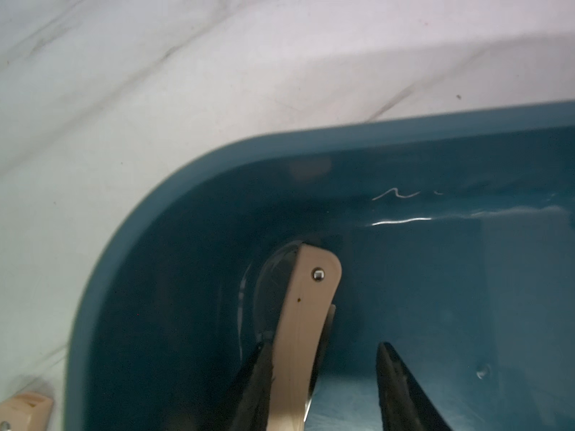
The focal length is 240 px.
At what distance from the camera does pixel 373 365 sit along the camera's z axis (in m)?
0.102

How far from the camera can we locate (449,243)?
0.100m

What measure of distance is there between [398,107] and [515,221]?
0.072m

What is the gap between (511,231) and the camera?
0.096 metres

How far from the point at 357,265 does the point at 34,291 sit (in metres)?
0.157

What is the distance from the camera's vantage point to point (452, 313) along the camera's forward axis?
0.098 m

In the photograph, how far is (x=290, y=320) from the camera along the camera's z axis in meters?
0.095

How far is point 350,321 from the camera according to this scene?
105 mm

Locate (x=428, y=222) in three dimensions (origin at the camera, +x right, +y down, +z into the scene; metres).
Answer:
(0.063, 0.003, 0.101)

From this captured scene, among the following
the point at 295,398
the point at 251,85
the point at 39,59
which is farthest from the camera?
the point at 39,59

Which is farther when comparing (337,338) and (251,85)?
(251,85)

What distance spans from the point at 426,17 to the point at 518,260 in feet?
0.387

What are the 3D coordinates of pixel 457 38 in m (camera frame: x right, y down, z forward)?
(0.084, -0.082, 0.110)

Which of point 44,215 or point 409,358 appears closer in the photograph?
point 409,358

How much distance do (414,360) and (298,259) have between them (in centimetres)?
6.6

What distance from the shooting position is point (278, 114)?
12.3 centimetres

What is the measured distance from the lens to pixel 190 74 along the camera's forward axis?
132 mm
